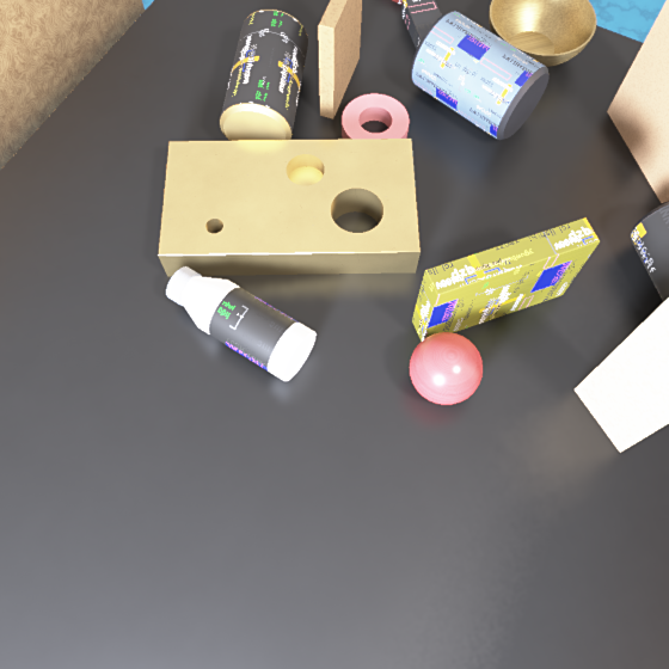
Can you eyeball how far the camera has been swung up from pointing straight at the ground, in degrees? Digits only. 23
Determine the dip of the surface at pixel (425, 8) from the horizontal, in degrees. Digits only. 0
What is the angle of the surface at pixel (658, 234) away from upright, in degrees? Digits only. 34
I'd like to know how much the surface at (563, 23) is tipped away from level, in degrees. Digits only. 47
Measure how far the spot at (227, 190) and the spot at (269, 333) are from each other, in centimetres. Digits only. 15
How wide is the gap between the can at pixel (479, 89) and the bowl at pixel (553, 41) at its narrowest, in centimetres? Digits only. 1
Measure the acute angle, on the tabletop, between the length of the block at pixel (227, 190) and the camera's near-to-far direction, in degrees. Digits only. 88
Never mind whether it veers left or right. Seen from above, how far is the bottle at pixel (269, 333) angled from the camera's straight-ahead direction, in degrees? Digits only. 58
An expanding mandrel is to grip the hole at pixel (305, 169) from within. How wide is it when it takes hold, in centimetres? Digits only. 3
